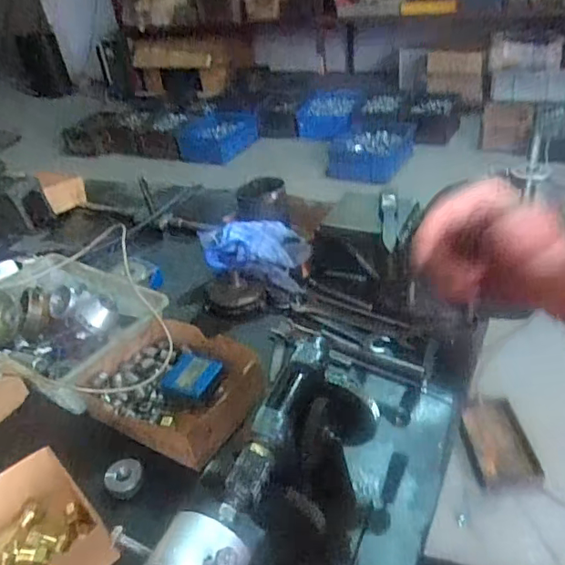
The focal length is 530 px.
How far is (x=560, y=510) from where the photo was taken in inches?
41.95

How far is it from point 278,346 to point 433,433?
207 mm

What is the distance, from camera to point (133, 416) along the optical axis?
56.7 centimetres

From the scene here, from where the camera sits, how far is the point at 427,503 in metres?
0.474

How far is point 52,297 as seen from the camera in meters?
0.705

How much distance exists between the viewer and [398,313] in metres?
0.673

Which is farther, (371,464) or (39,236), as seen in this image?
(39,236)

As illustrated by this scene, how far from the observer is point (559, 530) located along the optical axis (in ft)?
3.313

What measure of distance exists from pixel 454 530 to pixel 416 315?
0.608 metres

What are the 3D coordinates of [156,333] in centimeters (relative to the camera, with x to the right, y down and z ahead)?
(-15.3, 6.1, 64.0)

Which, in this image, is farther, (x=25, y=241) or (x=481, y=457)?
(x=481, y=457)

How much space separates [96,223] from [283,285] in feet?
1.611

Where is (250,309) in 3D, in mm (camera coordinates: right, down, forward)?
(-44, 36, 715)

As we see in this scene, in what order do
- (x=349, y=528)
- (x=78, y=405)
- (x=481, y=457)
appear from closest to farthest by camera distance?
(x=349, y=528)
(x=78, y=405)
(x=481, y=457)

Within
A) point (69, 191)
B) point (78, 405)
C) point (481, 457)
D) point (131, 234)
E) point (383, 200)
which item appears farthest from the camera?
point (481, 457)

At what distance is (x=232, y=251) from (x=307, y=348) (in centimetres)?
34.4

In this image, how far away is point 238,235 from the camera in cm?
74.8

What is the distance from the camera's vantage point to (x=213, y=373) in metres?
0.573

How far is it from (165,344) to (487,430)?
907 millimetres

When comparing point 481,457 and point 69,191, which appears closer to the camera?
point 69,191

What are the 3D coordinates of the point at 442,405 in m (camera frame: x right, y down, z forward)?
(0.170, 0.131, 0.562)

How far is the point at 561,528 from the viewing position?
101.7 centimetres

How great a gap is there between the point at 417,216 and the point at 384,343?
0.552 feet
